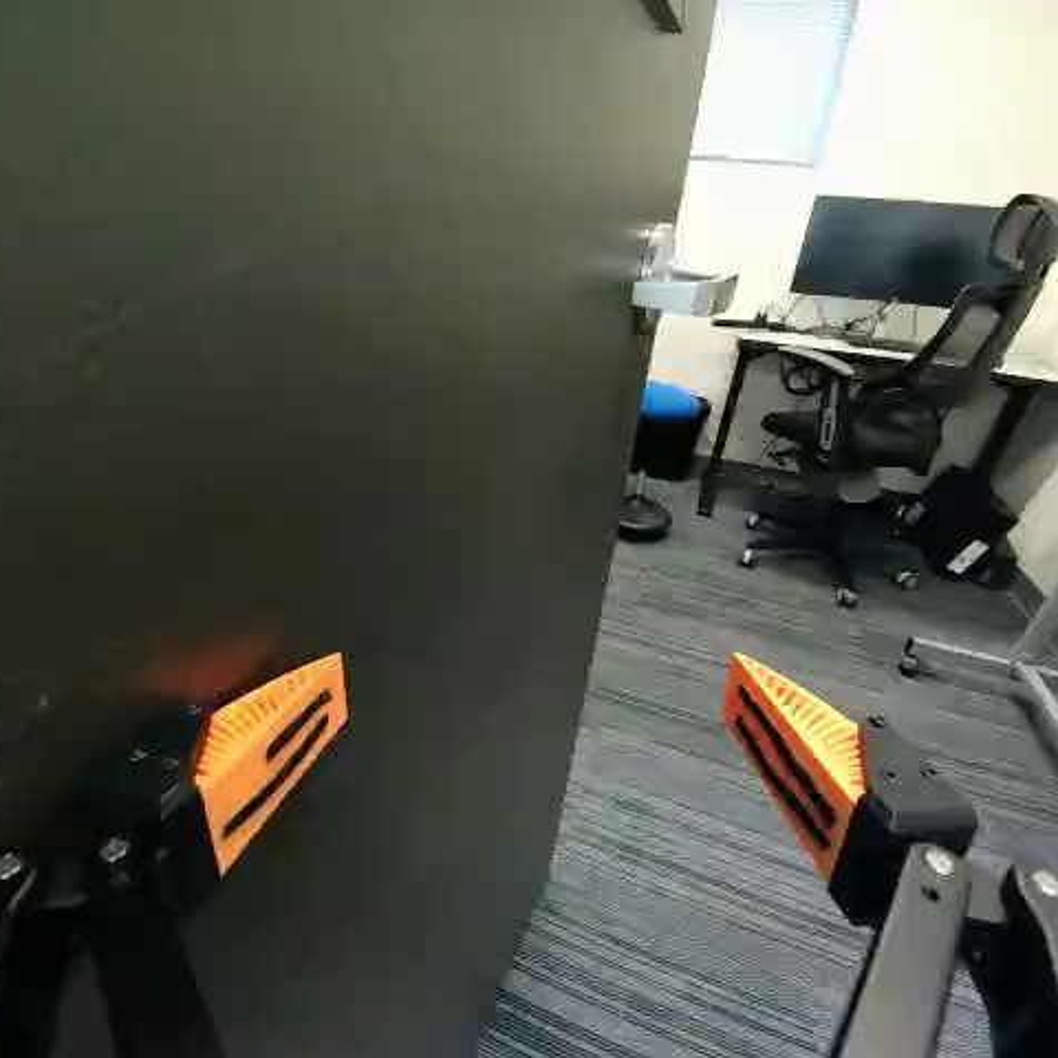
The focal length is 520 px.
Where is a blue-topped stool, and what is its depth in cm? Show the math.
Location: (675, 413)
Edge pixels: (651, 539), (678, 389)
Span in pixels = √((678 − 651)² + (539 − 389)²) = 152 px
Physical span ≈ 59.2 cm
Depth = focal length × physical span / span in pixels = 520 × 59.2 / 152 = 202.5 cm
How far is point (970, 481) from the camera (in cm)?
224.9
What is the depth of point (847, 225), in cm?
202.2
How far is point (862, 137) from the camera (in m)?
2.078
